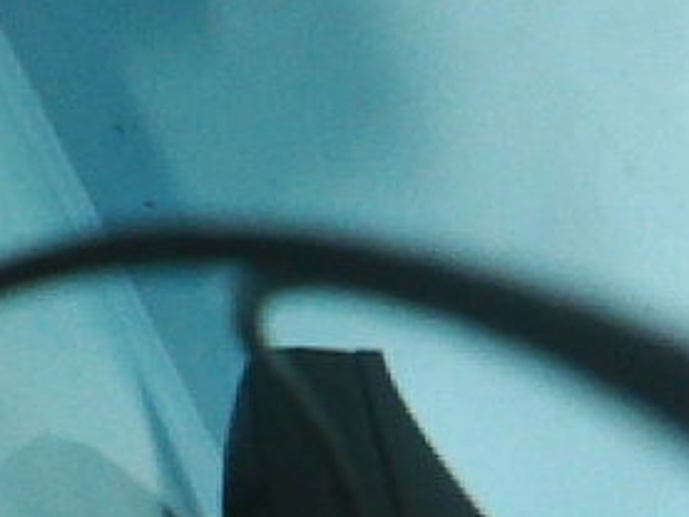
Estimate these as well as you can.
distance camera the point at [279, 219]
I need it in centimetres. A rough figure will do. Just the number.
16
From where this photo was taken, how far away is the point at [317, 239] (centimetres)? A rough figure will do. Just the number.
17
The point at [187, 88] and the point at [279, 219]: distance (centimetres)? A rough figure will do. Just the number.
2
